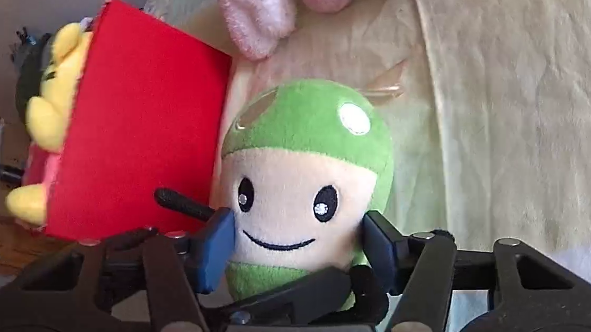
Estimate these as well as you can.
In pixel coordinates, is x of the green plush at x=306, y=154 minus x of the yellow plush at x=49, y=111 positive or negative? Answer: positive
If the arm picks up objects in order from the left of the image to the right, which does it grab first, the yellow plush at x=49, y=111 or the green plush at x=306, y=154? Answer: the yellow plush
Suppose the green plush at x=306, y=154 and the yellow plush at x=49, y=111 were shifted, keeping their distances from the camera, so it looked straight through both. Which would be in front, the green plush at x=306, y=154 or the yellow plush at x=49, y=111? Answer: the green plush
